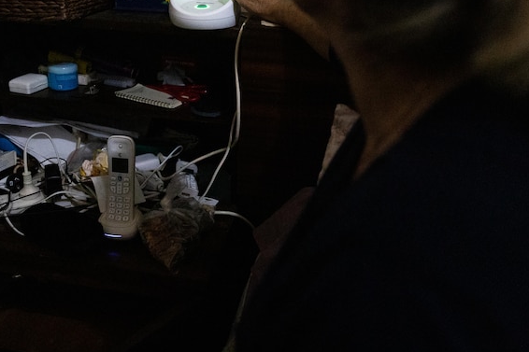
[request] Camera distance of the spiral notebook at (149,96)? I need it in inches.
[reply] 42.7 in
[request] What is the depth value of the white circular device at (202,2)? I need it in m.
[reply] 0.997 m
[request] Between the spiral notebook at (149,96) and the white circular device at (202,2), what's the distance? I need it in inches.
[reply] 8.0 in
